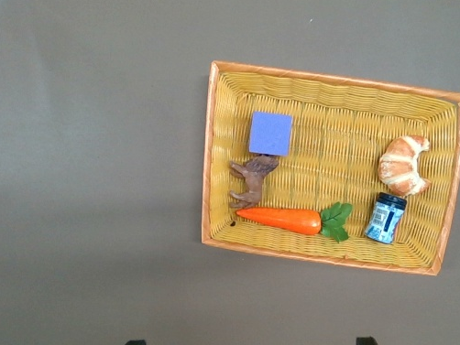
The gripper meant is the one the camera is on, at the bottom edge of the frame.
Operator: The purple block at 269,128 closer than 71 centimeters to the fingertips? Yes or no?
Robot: Yes
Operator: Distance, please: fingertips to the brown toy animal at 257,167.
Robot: 43.6 centimeters
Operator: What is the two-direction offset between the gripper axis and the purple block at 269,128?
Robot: 0.4 centimeters right / 14.5 centimeters up
